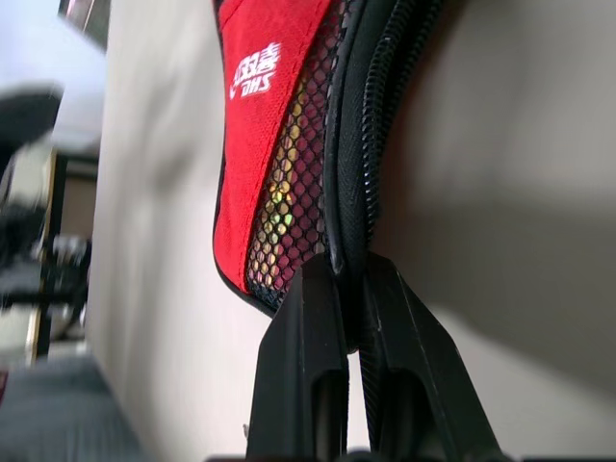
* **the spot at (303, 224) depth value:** 107 millimeters
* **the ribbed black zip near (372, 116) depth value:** 84 millimeters
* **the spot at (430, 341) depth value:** 66 millimeters
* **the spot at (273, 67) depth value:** 131 millimeters
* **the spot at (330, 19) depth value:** 116 millimeters
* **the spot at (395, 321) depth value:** 68 millimeters
